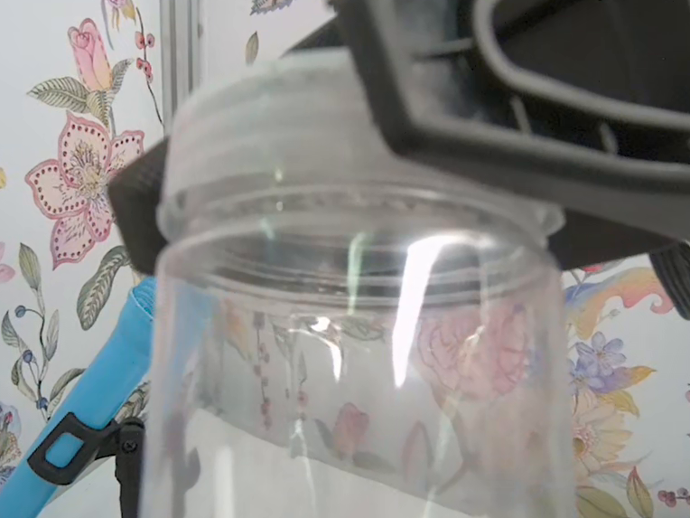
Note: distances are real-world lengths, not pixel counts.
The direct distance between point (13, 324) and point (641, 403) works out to 67.1 centimeters.
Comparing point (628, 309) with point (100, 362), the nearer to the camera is point (100, 362).
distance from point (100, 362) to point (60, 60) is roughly 35.5 centimeters
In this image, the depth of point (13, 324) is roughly 63.0 centimeters.
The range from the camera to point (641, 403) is 65.6 centimeters.
